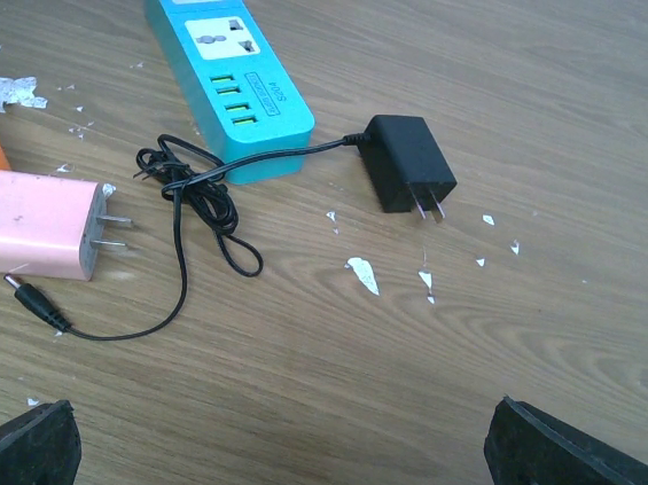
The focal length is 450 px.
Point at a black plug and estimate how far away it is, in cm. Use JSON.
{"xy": [407, 166], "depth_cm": 23.1}
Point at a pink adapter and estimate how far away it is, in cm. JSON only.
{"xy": [37, 224], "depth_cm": 17.9}
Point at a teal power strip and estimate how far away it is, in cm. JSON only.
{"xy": [249, 108], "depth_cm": 22.8}
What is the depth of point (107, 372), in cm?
18.3
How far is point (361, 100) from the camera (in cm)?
29.2
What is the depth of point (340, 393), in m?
0.197
